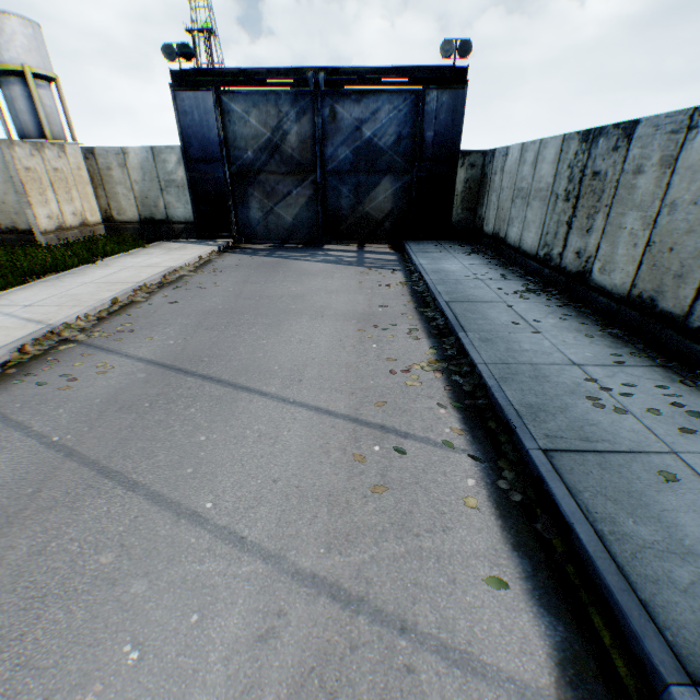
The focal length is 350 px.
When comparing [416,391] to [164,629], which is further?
[416,391]

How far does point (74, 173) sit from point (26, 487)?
15526mm

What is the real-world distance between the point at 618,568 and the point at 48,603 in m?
4.13

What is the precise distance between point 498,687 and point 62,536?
3.48 meters

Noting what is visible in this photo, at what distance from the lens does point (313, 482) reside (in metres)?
3.51

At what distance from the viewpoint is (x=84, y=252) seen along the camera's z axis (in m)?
11.7

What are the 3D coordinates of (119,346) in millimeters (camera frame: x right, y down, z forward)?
(-4158, -69, 6320)

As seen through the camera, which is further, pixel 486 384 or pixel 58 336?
pixel 58 336

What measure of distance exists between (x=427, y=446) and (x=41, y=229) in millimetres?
15639

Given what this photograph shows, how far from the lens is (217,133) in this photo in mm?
13852

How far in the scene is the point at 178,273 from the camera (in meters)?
10.9

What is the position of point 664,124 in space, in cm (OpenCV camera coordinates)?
(498, -358, 554)

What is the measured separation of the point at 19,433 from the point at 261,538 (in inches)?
137

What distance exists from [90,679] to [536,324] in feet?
24.1

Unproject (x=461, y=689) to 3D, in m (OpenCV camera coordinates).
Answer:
(0.66, 2.03, 2.10)

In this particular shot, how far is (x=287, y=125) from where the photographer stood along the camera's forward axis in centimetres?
1370

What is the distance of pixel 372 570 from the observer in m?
2.73

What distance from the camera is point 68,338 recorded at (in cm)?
662

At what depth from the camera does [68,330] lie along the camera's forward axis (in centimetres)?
687

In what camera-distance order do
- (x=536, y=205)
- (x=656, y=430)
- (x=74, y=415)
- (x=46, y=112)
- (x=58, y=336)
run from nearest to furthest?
(x=656, y=430)
(x=74, y=415)
(x=58, y=336)
(x=536, y=205)
(x=46, y=112)

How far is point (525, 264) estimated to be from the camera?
33.2ft

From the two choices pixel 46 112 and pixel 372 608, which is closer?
pixel 372 608

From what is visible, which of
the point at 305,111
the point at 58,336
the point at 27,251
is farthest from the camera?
the point at 305,111
